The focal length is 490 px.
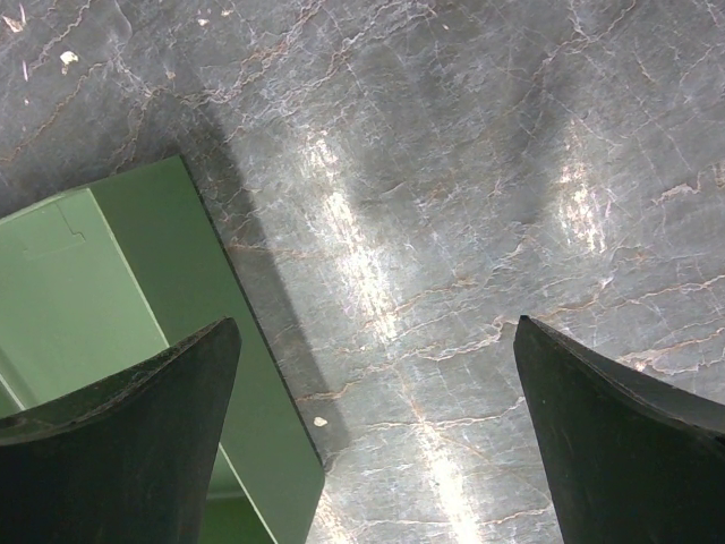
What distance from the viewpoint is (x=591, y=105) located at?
6.77 inches

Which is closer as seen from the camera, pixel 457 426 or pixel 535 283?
pixel 535 283

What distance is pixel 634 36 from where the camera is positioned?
160mm

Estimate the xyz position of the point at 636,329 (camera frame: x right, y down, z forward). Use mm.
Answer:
(116, 24, 202)

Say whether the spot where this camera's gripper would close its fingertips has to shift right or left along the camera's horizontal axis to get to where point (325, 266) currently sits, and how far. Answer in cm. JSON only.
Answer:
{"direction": "left", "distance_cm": 2.0}

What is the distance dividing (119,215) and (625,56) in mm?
183

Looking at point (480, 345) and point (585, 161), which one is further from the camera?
point (480, 345)

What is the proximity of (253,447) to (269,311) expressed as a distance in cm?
6.2

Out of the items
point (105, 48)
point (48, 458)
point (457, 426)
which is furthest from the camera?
point (457, 426)

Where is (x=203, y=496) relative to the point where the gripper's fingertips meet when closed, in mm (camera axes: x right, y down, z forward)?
(-43, 38, -28)

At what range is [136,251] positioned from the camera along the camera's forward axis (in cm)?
17.4

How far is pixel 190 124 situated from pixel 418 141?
0.097m

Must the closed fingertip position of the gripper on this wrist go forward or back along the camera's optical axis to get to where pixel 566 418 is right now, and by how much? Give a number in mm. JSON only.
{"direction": "back", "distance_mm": 41}

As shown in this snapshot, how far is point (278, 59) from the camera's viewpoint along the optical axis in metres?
0.190

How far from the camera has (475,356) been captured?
0.736 feet

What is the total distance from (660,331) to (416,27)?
0.158 metres

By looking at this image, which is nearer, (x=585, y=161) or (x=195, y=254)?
(x=585, y=161)

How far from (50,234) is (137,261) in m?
0.105

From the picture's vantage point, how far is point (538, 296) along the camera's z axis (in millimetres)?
206

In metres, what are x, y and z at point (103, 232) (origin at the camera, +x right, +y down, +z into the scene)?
(-0.124, -0.019, 0.239)

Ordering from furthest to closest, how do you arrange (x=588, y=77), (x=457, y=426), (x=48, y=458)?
1. (x=457, y=426)
2. (x=588, y=77)
3. (x=48, y=458)

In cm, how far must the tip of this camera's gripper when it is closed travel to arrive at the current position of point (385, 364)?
9.2

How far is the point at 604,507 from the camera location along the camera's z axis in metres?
0.090

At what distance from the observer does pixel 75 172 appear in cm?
23.0

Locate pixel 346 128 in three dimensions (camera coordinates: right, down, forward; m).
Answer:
(-0.006, -0.057, 0.195)

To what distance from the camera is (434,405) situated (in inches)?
9.47

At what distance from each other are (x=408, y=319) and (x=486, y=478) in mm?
102
